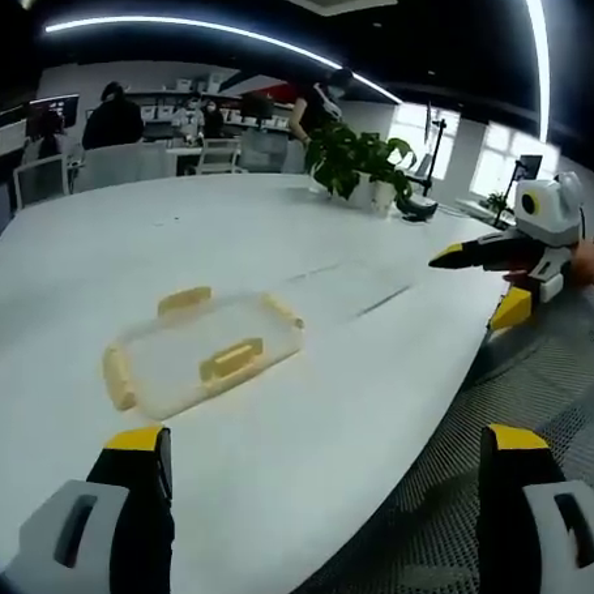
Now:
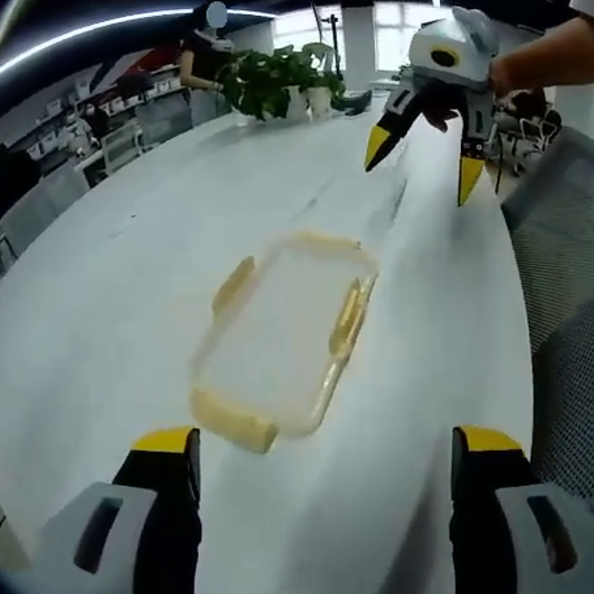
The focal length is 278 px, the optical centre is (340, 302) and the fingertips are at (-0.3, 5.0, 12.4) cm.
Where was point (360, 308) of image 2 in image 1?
[252, 365]
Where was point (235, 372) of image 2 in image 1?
[144, 354]
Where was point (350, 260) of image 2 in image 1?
[281, 329]
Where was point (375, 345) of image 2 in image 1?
[250, 398]
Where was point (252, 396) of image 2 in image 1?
[140, 373]
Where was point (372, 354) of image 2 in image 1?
[242, 403]
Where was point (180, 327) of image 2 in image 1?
[139, 308]
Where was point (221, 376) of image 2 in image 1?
[137, 351]
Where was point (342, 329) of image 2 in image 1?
[217, 366]
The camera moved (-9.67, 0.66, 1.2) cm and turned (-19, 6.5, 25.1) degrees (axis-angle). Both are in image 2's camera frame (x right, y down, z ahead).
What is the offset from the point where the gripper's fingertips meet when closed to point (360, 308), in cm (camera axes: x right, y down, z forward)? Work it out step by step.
Match in image 1: (252, 365)
Lens distortion: small
Without the rotation = (252, 365) rotated by (19, -6.5, -25.1) degrees = (237, 313)
Parallax in x = 237 - 360 = -123 px
Pixels from centre = 237 - 340 = -103 px
Depth = (focal length * move right - pixels from centre * move ahead) / parallax = (278 * (-9.67) - (-103) * 1.2) / (-123) = (-2688.26 - (-123.6)) / (-123) = -2564.66 / (-123) = 20.9 cm
Right of the camera = (x - centre x) * depth / focal length = (360 - 340) * 20.9 / 278 = 1.5 cm
Down from the camera = (y - centre y) * depth / focal length = (308 - 302) * 20.9 / 278 = 0.5 cm
Offset = (right, down, depth) - fingertips = (1.5, 0.5, 20.9) - (-0.3, 5.0, 12.4) = (1.8, -4.5, 8.5) cm
Between the fingers? no
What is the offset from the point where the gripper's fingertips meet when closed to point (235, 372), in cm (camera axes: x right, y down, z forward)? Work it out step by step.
Match in image 1: (144, 354)
Lens distortion: too large to triangulate
Depth by eye ≈ 18.6 cm
Right of the camera ≈ -7.6 cm
Down from the camera ≈ 5.1 cm
Offset = (right, down, depth) - fingertips = (-7.6, 5.1, 18.6) - (-0.3, 5.0, 12.4) = (-7.3, 0.1, 6.2) cm
Between the fingers? no
